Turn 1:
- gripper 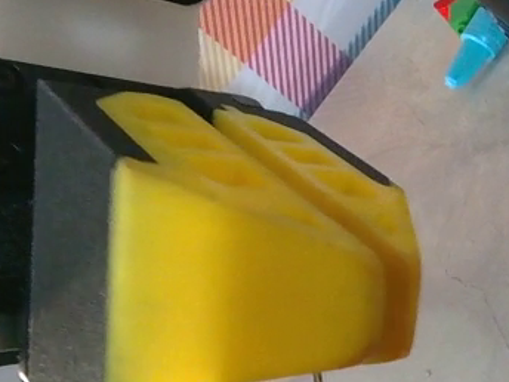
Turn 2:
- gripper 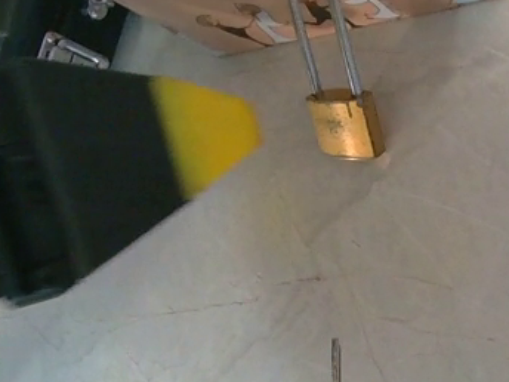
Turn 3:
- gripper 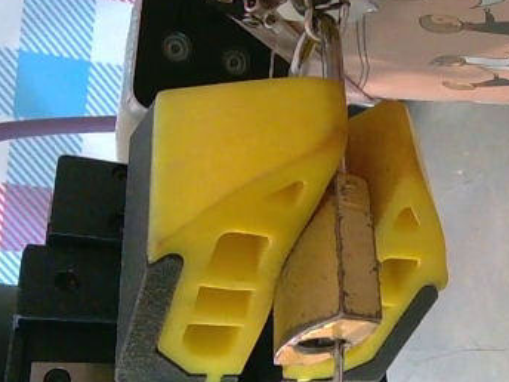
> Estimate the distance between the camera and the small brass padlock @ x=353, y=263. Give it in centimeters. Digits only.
9.2
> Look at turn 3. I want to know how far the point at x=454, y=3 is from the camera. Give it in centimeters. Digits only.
12.2
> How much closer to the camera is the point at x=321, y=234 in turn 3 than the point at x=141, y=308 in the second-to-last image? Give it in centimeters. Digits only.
23.2
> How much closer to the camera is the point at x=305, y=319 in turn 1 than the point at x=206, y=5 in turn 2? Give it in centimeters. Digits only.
19.3
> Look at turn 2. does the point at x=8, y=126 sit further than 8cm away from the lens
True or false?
True
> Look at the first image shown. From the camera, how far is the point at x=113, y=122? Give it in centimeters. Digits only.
9.3
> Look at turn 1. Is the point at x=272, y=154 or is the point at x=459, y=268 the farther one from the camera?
point at x=459, y=268
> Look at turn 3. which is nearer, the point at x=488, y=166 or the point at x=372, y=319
point at x=372, y=319
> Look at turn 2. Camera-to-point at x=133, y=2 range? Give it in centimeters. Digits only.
27.9
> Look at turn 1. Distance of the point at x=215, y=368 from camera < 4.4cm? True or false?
False
